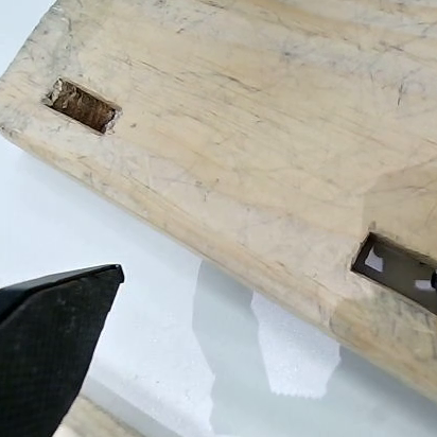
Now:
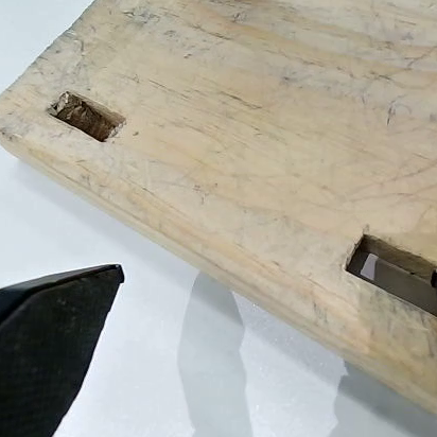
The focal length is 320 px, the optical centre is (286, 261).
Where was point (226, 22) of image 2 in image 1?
out of view
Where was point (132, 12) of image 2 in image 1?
out of view
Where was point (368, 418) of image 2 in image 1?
hidden
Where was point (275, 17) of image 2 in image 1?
out of view
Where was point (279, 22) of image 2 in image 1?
out of view
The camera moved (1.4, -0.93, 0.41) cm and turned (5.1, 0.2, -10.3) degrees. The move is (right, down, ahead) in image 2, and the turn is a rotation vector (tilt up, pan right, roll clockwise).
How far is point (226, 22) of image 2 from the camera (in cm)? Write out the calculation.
In image 1: out of view, so can't triangulate
Estimated depth: about 13.4 cm
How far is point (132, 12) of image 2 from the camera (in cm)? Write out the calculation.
In image 1: out of view, so can't triangulate
Estimated depth: about 14.1 cm
